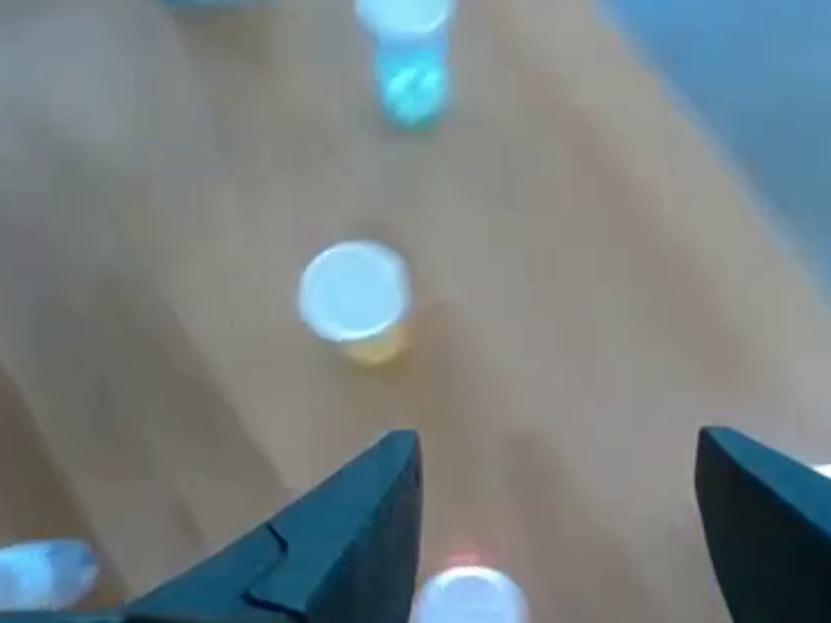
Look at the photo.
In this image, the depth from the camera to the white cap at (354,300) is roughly 7.6 inches.
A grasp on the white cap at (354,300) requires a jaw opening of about 1.1 inches.
